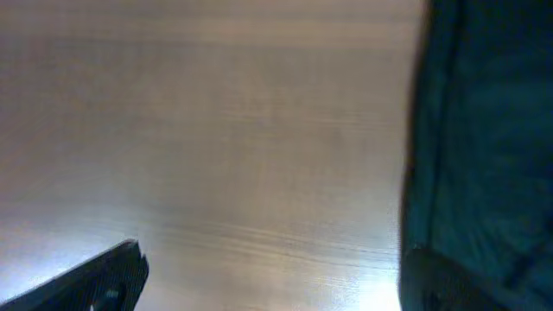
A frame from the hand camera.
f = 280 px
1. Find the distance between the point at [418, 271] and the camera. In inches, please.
3.4 in
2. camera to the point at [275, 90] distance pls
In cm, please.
36.5 cm
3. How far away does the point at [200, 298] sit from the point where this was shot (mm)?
365 mm
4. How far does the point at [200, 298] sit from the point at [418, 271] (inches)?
13.7 in
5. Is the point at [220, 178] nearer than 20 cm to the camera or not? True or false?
false
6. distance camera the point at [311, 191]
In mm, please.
354 mm
